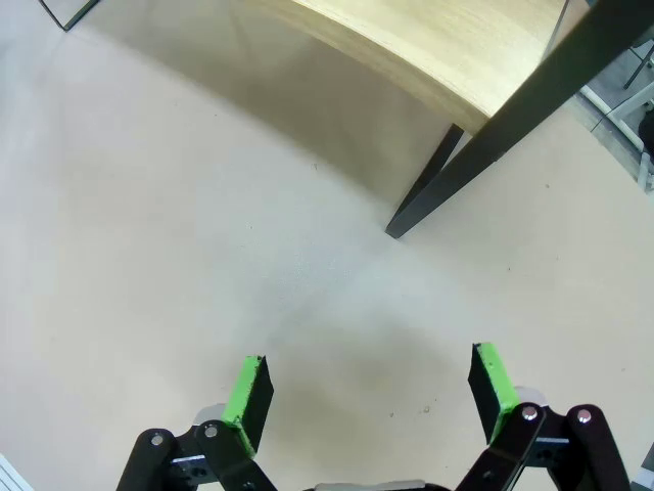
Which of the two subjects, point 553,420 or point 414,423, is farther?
point 414,423

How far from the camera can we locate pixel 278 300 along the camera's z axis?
21.9cm

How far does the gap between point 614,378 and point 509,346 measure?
108 millimetres

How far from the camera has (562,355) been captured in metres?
0.212

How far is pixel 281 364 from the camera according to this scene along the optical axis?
0.214m

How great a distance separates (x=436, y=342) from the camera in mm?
215

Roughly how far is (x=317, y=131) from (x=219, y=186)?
0.239 ft

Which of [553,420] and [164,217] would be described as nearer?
[553,420]

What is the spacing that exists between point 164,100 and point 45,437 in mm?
272

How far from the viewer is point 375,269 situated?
22.1cm

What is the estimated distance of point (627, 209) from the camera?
0.227m

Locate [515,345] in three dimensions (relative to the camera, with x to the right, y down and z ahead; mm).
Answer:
(126, 57, 214)

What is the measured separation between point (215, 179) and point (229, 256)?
0.052 m

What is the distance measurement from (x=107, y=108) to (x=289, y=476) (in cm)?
29.3

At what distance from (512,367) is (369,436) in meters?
0.101

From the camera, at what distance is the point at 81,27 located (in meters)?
0.259

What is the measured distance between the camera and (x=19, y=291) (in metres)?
0.222

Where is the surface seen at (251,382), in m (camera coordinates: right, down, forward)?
(-0.022, 0.040, 0.114)

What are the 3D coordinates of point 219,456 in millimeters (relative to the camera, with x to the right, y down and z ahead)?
(-26, 51, 84)

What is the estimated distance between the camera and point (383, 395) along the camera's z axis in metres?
0.210

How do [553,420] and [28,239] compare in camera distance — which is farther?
[28,239]
